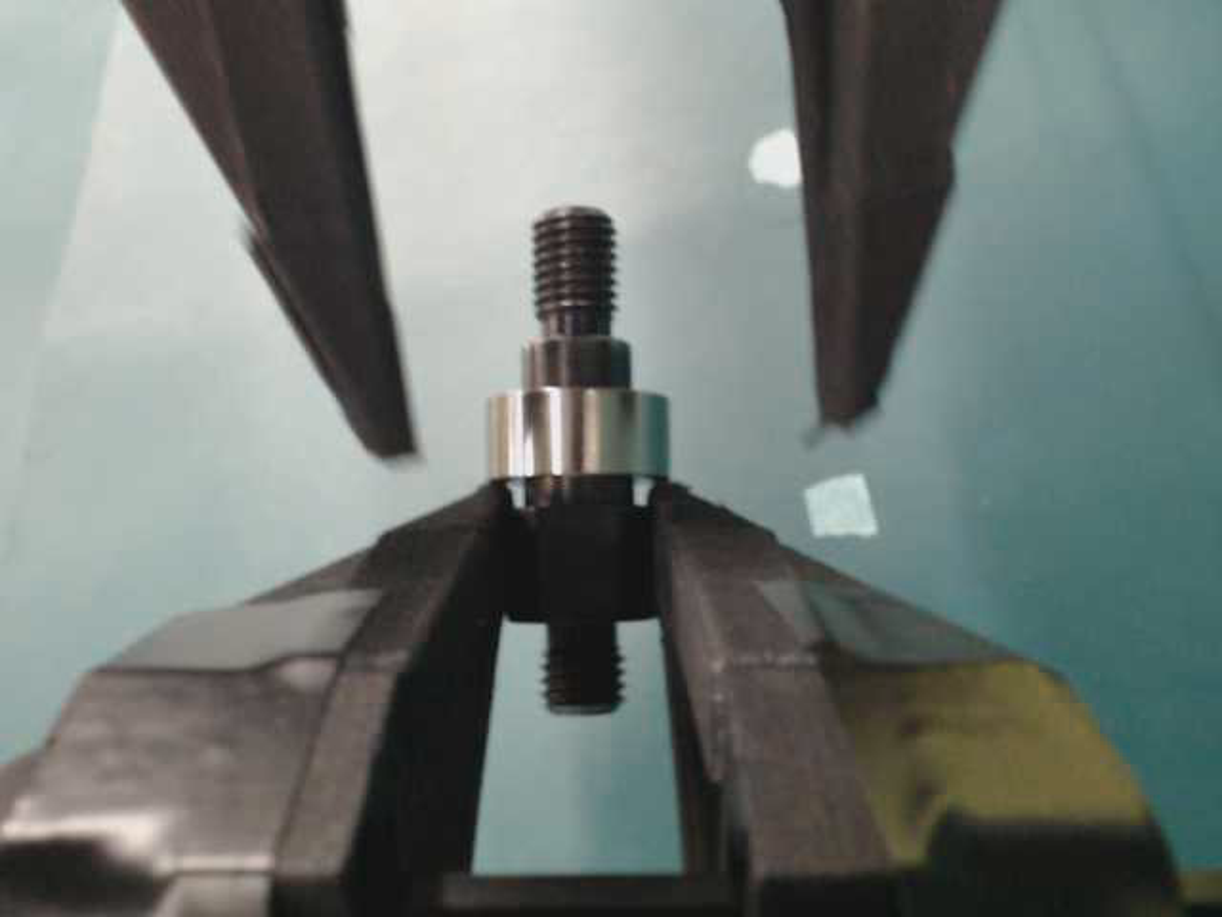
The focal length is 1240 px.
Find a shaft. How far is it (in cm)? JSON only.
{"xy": [577, 258], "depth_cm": 16.0}
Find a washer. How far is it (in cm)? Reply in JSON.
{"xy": [577, 434], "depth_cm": 15.6}
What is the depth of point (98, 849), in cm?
6.6
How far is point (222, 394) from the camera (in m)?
0.260
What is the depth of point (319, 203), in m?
0.106
